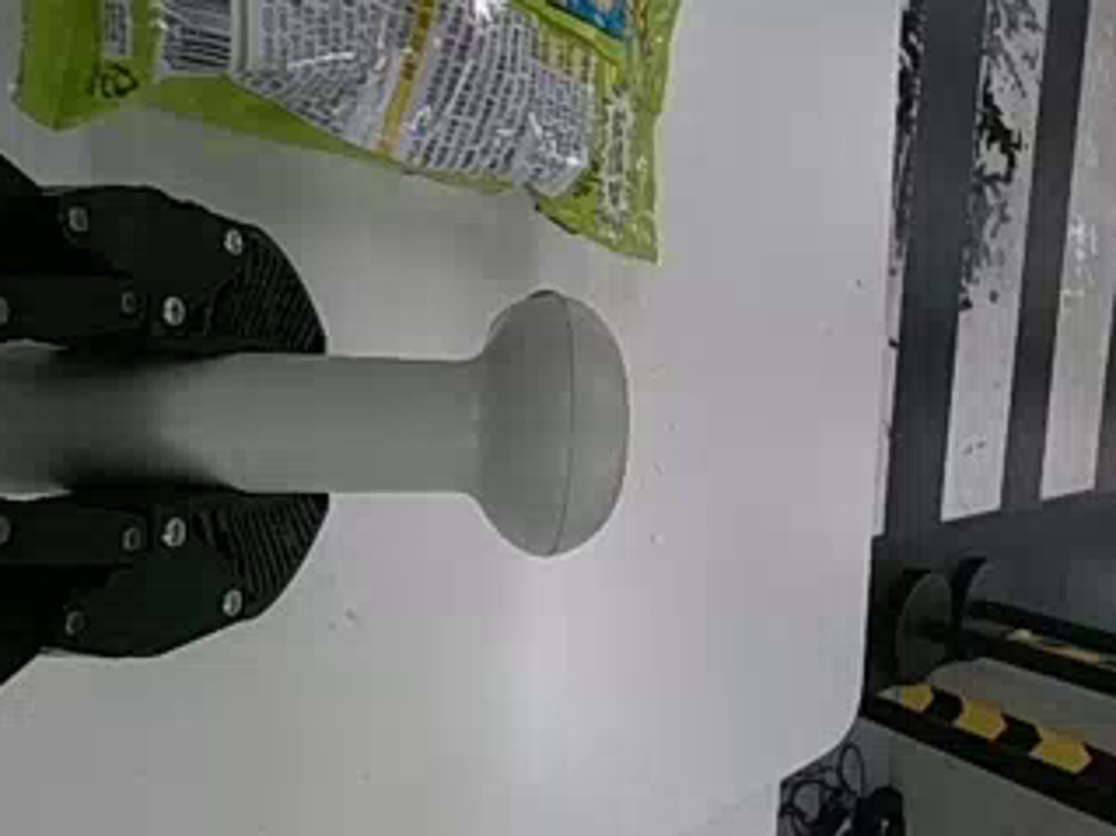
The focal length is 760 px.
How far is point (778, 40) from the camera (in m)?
0.420
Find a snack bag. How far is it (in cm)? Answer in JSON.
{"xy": [495, 96], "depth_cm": 25.5}
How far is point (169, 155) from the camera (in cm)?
24.1
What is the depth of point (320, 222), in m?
0.273
